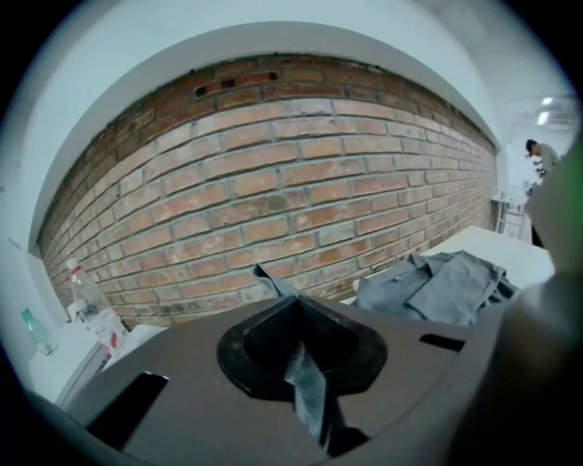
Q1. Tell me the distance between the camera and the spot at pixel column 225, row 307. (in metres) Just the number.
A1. 0.364

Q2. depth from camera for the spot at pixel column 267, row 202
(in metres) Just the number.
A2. 0.324

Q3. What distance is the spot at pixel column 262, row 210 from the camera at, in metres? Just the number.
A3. 0.326

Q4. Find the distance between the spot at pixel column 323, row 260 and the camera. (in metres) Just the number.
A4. 0.386

